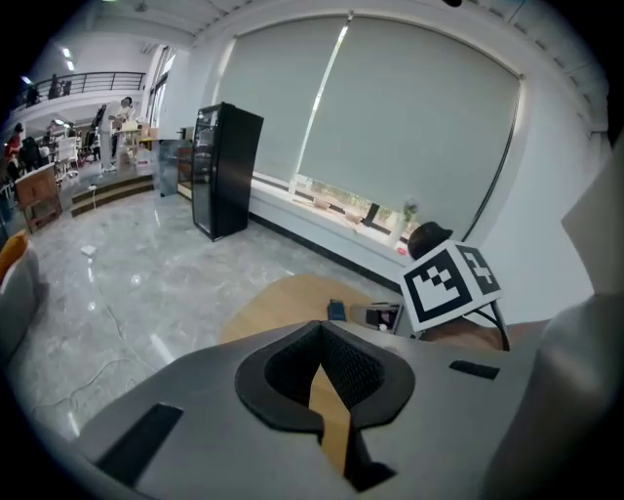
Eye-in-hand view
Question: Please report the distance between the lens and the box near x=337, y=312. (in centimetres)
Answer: The depth is 37.3 cm.

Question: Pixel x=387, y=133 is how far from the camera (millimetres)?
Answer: I'd estimate 938 mm.

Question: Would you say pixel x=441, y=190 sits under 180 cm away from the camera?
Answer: Yes.

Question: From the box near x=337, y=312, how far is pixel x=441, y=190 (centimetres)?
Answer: Roughly 130.5 cm.

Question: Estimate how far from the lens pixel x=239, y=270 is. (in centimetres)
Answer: Pixel x=239, y=270 sits about 98.0 cm away.

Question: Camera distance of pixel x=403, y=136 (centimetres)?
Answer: Somewhere near 90.0 cm.

